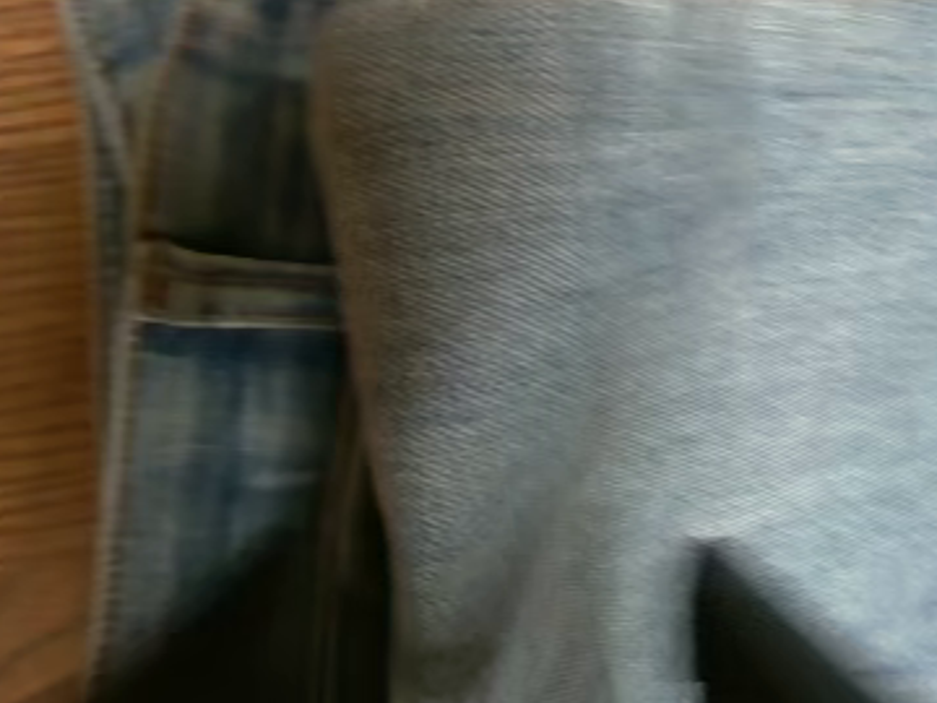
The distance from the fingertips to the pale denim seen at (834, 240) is 13 cm.
